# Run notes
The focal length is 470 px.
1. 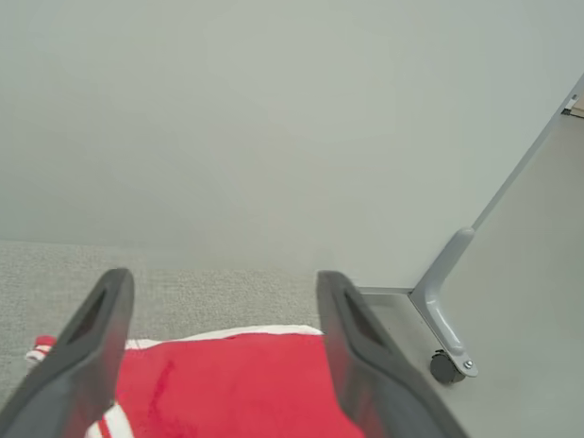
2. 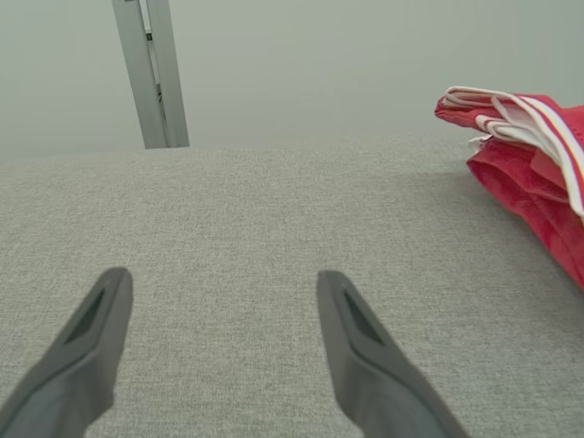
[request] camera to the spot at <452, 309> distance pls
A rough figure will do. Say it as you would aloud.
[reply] twenty-five centimetres
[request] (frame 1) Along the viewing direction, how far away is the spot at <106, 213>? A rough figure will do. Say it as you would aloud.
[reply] sixty-two centimetres
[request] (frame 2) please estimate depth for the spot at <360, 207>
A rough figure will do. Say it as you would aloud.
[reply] thirty-three centimetres
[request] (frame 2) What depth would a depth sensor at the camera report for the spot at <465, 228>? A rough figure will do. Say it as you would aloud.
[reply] thirty-one centimetres
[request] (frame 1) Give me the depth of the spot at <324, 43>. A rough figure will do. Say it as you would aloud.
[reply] sixty centimetres
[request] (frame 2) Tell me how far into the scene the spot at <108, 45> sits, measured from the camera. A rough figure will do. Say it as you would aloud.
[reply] sixty-six centimetres
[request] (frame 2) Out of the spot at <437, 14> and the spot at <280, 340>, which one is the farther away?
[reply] the spot at <437, 14>
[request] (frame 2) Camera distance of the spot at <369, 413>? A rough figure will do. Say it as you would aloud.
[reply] eight centimetres
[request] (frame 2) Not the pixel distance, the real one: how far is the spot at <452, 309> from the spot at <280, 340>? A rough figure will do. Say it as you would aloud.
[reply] nine centimetres
